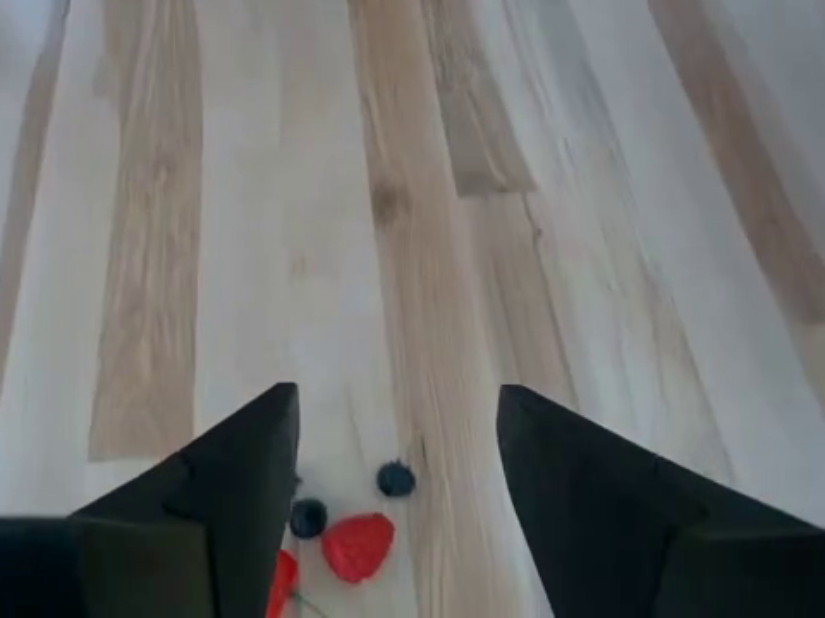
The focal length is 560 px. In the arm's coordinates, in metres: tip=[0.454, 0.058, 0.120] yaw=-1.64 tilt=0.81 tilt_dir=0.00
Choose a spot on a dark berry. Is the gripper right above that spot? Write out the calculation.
Dark berry: pixel (397, 481)
Spot straight below the gripper: (396, 490)
Error right in the image ~ 0.001 m
Error up in the image ~ 0.003 m
Image right, in the arm's axes = (cos(yaw), sin(yaw)) = (cos(-1.64), sin(-1.64)) = (-0.069, -0.998)
Image up, in the arm's axes = (-sin(yaw), cos(yaw)) = (0.998, -0.069)
Move = error right * image right + error up * image up = 0.001 * (-0.069, -0.998) + 0.003 * (0.998, -0.069) = (0.003, -0.001) m
Target = tip + move = (0.454, 0.058) + (0.003, -0.001) = (0.457, 0.057) m
Length of the move = sqrt(0.003**2 + (-0.001)**2) = 0.003 m
Lined up (within 0.02 m)? 0.003 < 0.02, so yes
